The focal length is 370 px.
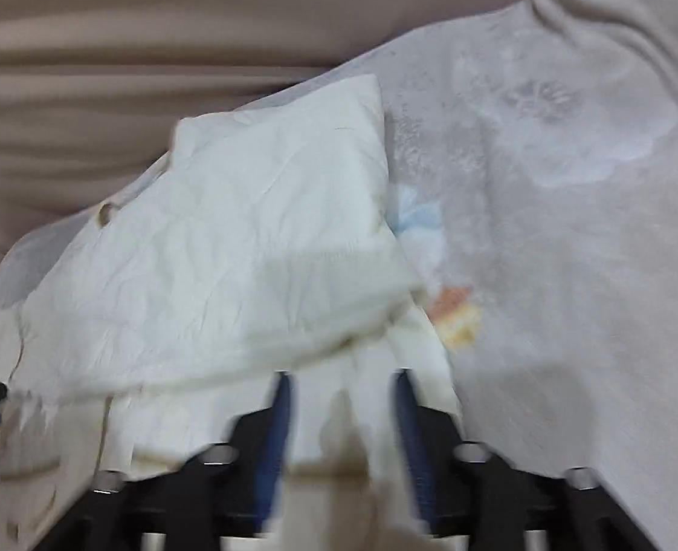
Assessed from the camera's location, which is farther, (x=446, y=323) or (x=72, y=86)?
(x=72, y=86)

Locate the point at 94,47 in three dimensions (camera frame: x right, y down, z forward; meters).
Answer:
(-0.254, -0.243, 0.277)

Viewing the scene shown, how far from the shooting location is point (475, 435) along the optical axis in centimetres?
15.3

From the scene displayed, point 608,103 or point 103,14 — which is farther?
point 103,14

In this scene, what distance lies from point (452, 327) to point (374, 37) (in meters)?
0.34

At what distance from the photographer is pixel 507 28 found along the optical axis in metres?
0.29

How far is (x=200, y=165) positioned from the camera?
0.793ft

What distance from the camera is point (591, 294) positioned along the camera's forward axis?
15.9cm

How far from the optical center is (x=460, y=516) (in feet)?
0.20

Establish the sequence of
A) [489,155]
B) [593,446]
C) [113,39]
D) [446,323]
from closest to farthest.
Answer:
[593,446]
[446,323]
[489,155]
[113,39]

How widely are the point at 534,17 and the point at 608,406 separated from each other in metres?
0.34

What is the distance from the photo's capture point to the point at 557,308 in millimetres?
164

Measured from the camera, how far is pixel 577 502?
56 millimetres

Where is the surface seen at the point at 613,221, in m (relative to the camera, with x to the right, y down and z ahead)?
(0.158, -0.033, 0.174)

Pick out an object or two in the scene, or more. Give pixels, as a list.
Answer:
- jacket (243, 260)

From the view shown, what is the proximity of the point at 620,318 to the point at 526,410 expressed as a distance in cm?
6.6

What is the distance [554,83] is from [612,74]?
57 millimetres

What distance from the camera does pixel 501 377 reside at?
163 mm
